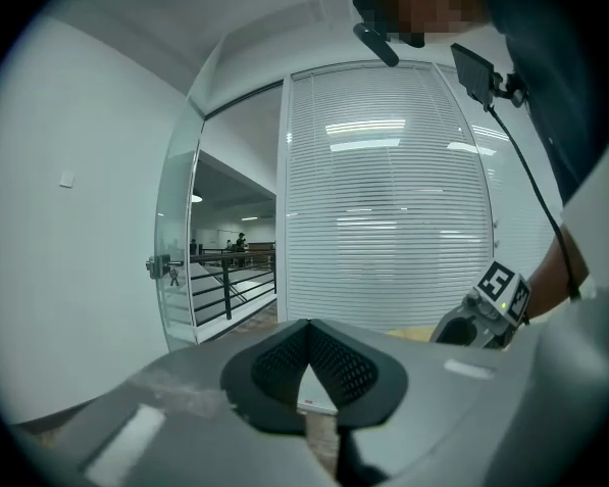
what is distance between point (236, 307) and point (375, 231)
Give it in inches. No need to be exact. Digits only.
92
What is the depth value of point (193, 222), in inches? No need to be exact. Digits only.
164
Point (375, 231) is how far from the camera, in inches? No need to be exact. Digits only.
28
Compute the depth of point (272, 127) in camera coordinates. Give it in inches. No need to be exact. Digits only.
89
Determine whether point (236, 307) is positioned at a distance of less than 50 inches from the camera.
No
